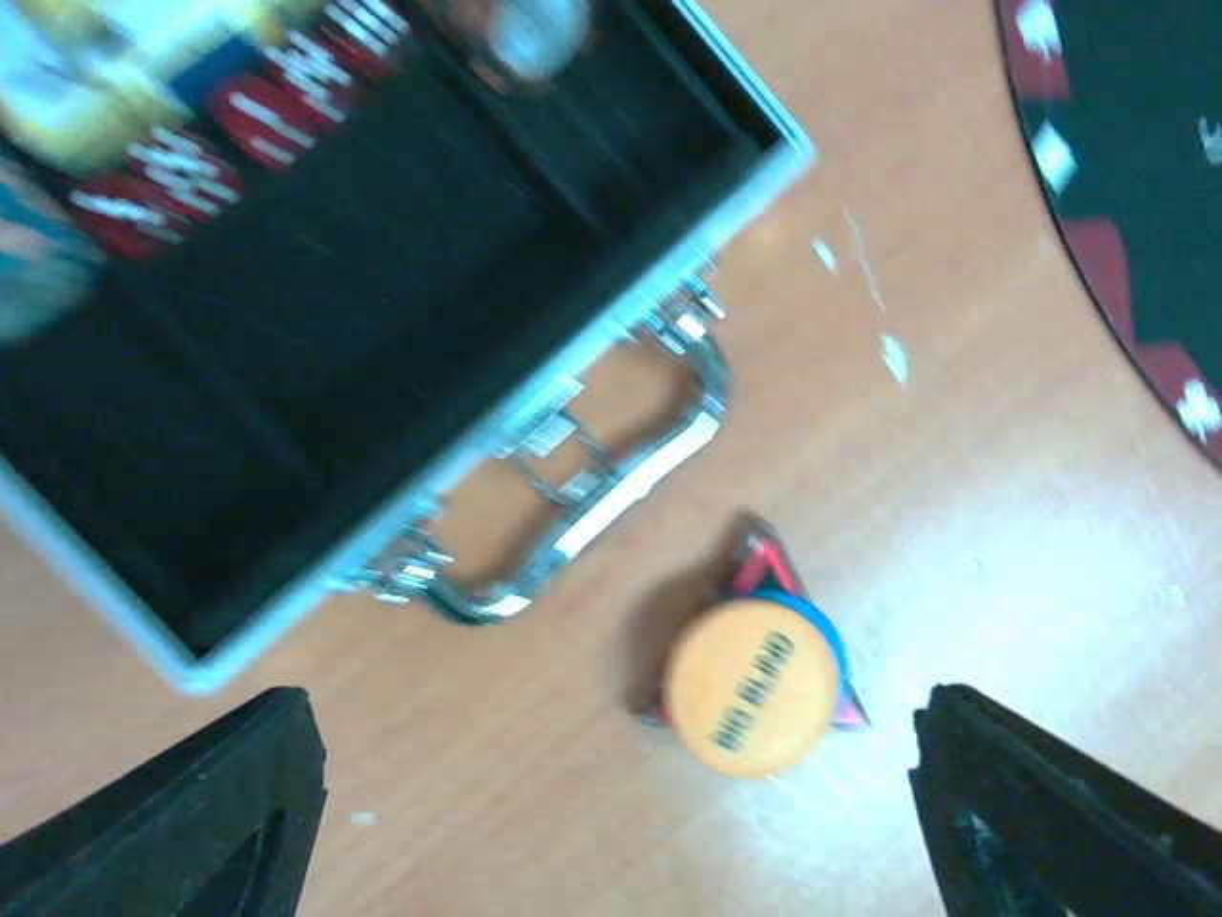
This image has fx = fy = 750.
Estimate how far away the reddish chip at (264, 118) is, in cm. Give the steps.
Actual size ≈ 1.8 cm
Edge pixels: (238, 145), (289, 93)
Size in the image = sqrt((289 - 238)^2 + (145 - 93)^2) = 73 px
Distance from the camera = focal length * actual size / size in the image = 750 * 1.8 / 73 = 18.5 cm
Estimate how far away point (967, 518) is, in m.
0.232
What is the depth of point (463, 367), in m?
0.203
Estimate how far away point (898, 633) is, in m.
0.229
